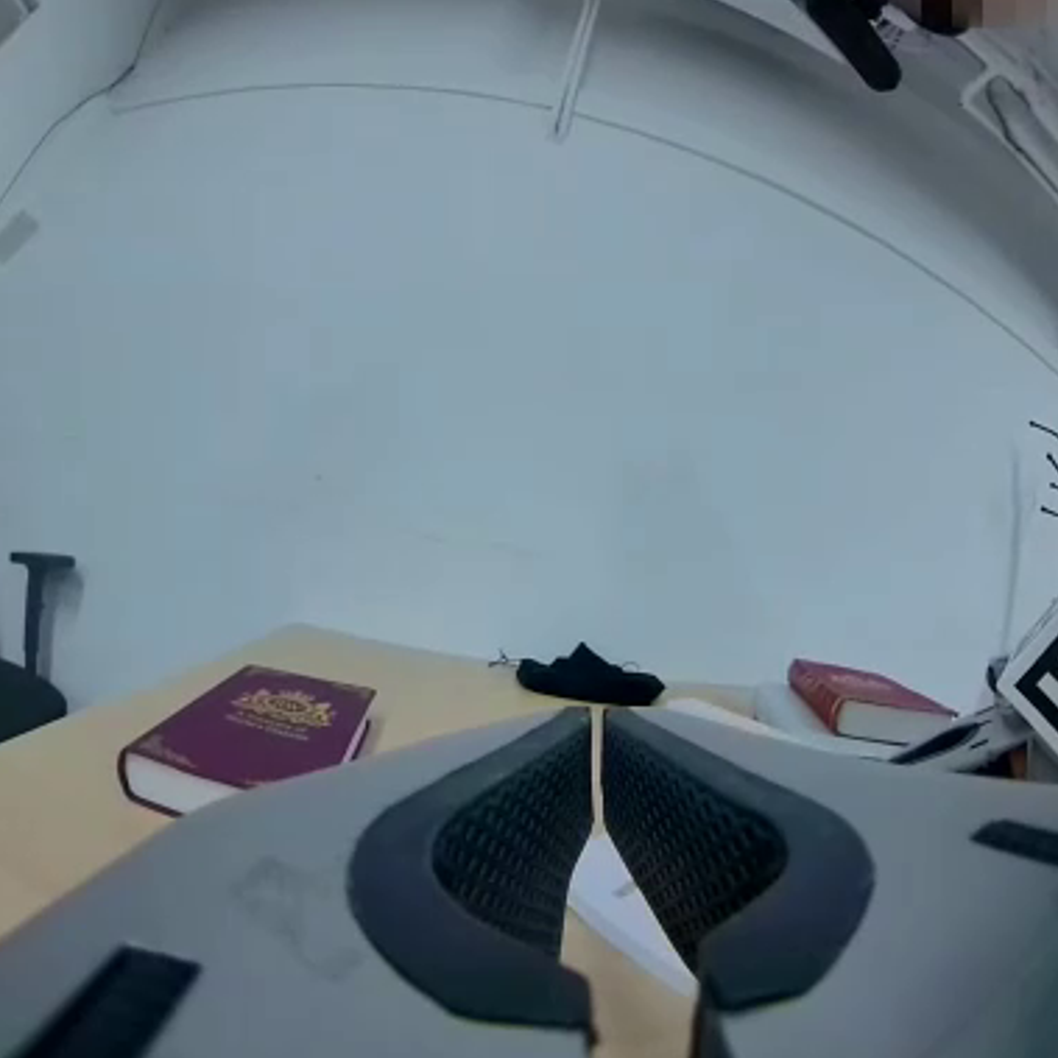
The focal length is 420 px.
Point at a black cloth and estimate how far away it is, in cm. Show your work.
Position in the image: (582, 676)
Edges: (521, 662), (661, 685)
Size in pixels = sqrt((661 - 521)^2 + (685 - 662)^2) = 142 px
Real size: about 25.6 cm
Distance = focal length * real size / size in pixels = 420 * 25.6 / 142 = 75.7 cm
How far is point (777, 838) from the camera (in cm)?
5.3
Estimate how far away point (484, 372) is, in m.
0.808
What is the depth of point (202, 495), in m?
0.675
